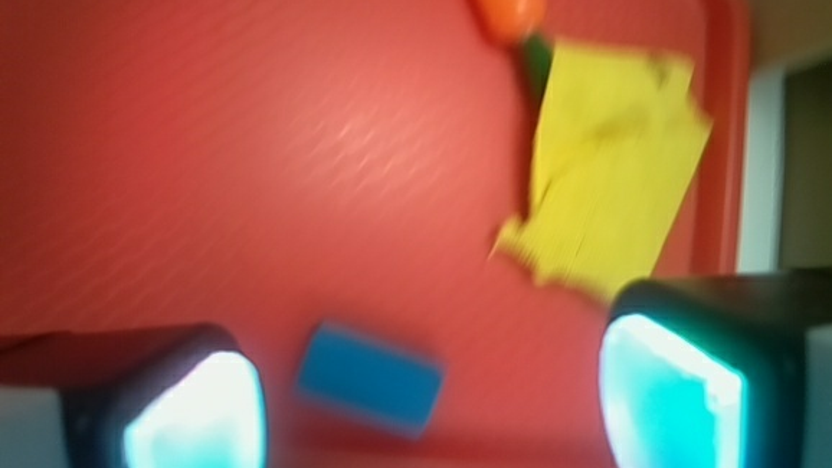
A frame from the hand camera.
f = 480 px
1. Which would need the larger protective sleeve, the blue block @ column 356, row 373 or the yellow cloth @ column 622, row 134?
The yellow cloth.
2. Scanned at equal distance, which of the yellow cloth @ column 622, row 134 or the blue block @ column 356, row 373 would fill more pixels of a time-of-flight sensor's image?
The yellow cloth.
